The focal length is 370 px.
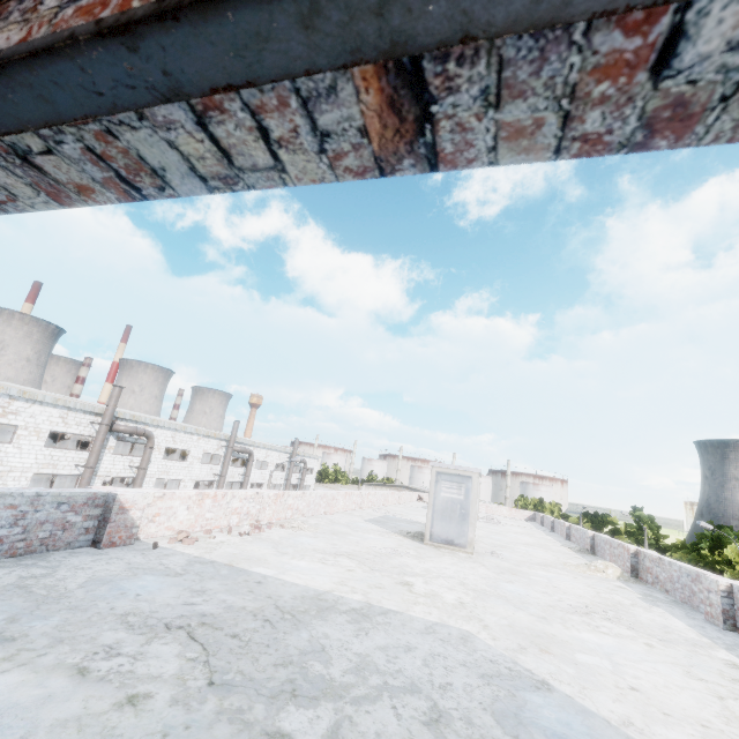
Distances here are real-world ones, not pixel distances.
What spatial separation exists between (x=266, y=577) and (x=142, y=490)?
9.41 feet

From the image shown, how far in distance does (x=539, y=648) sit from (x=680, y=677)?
158cm

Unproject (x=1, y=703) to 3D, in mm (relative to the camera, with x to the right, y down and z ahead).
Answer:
(-2255, 2050, 2266)

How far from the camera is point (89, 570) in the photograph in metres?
4.61

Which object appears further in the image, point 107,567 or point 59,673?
point 107,567

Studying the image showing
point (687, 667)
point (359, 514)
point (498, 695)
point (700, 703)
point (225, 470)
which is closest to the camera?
point (498, 695)

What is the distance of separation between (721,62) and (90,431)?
31182 millimetres

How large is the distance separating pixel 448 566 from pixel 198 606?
5808 millimetres

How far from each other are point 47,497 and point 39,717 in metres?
3.65

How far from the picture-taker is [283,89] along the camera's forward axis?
542mm

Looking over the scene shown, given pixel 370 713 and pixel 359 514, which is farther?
pixel 359 514

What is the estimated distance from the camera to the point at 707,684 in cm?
421

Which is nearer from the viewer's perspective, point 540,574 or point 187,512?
point 187,512

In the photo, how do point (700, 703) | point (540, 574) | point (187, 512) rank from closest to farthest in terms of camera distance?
point (700, 703) → point (187, 512) → point (540, 574)

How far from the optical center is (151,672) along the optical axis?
9.20ft

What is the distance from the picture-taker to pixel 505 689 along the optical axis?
3377mm

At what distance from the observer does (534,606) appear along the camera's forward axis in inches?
243

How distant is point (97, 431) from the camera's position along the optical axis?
24.2 metres

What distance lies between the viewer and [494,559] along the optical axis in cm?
1005

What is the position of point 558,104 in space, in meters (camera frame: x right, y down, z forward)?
(0.26, -0.36, 0.50)

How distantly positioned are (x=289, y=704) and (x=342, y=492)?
515 inches

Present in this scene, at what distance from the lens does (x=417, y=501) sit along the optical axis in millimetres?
32938

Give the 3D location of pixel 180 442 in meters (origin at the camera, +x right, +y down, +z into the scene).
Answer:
(-16.38, 6.36, 32.06)
